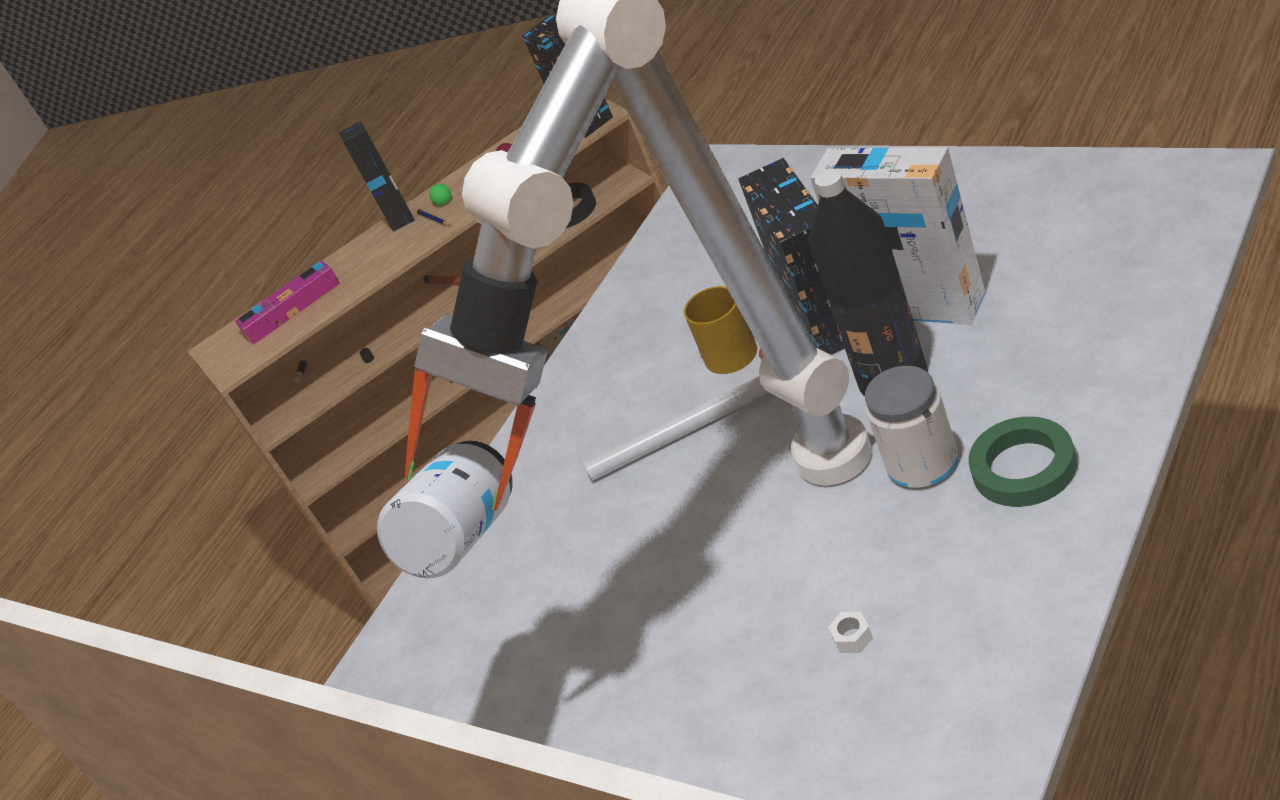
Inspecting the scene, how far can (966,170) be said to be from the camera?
7.155ft

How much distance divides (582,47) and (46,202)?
4.35m

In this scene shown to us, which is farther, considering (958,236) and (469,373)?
(958,236)

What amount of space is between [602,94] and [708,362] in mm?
679

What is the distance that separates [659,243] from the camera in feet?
7.57

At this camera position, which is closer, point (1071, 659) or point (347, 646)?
point (1071, 659)

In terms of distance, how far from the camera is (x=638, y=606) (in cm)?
179.9

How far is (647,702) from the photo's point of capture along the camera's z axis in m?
1.69

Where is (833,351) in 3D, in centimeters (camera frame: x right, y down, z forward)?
(24.7, -6.2, 199.5)

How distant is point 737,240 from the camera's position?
159.8 cm

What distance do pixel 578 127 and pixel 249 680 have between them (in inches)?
22.01

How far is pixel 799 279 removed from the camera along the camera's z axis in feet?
6.28

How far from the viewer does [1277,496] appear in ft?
8.87

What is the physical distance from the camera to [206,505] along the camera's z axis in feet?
12.27

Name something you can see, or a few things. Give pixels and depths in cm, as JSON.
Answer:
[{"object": "hammer", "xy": [676, 427], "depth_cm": 196.7}, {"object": "jar", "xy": [911, 426], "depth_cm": 171.2}]

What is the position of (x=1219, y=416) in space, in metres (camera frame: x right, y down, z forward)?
(1.067, 0.030, 2.876)

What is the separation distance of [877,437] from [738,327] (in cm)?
31.8
